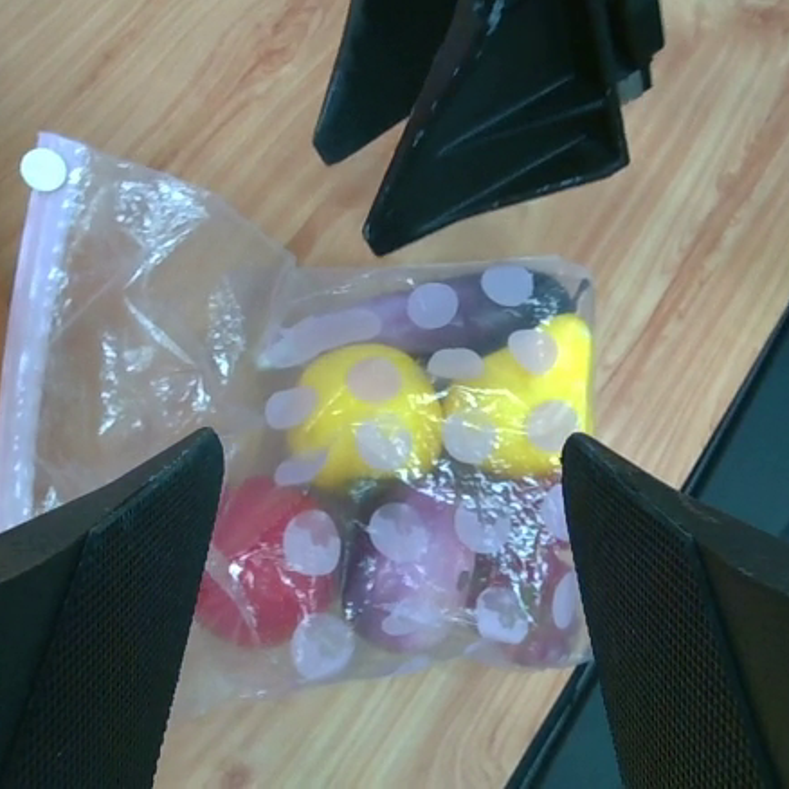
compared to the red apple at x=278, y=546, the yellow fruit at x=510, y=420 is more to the right in this shot.
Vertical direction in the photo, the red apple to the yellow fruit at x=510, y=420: up.
